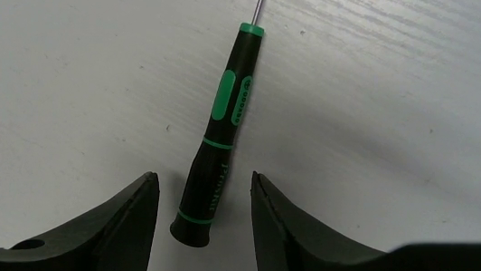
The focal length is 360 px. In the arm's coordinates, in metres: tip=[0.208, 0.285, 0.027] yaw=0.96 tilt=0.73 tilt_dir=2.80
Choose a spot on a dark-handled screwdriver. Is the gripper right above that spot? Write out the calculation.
Dark-handled screwdriver: at (210, 169)
Going straight down, the gripper lands at: (205, 181)
Offset right in the picture ≈ 0.002 m
Offset up in the picture ≈ 0.005 m
Picture right, in the arm's axes = (cos(yaw), sin(yaw)) = (cos(0.96), sin(0.96)) = (0.574, 0.819)
Picture up, in the arm's axes = (-sin(yaw), cos(yaw)) = (-0.819, 0.574)
Move = offset right * picture right + offset up * picture up = 0.002 * (0.574, 0.819) + 0.005 * (-0.819, 0.574) = (-0.003, 0.005) m
New position = tip + move = (0.208, 0.285) + (-0.003, 0.005) = (0.205, 0.290) m
Distance to move = sqrt((-0.003)^2 + 0.005^2) = 0.006 m
Lined up (within 0.02 m)? 0.006 < 0.02, so yes
